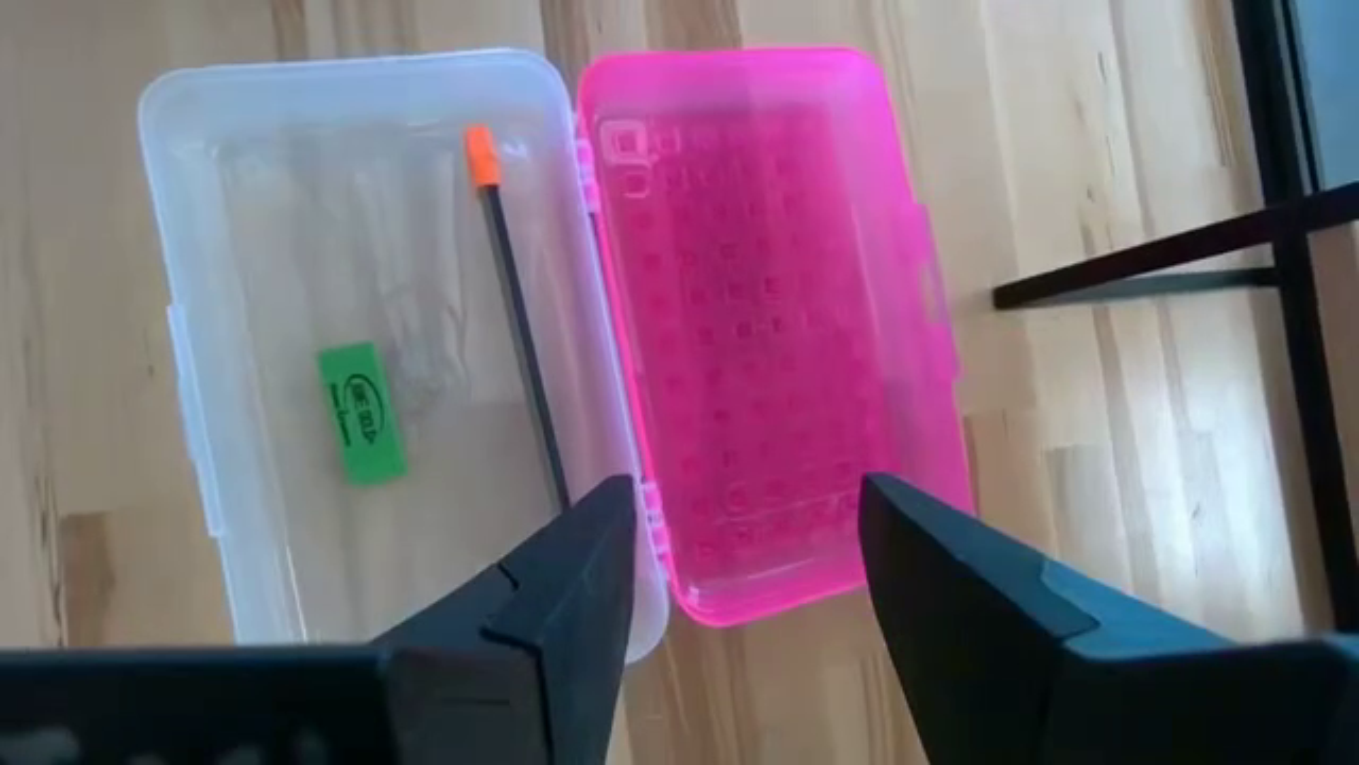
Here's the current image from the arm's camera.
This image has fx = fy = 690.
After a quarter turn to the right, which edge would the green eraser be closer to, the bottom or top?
top
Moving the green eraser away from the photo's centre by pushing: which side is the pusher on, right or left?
right
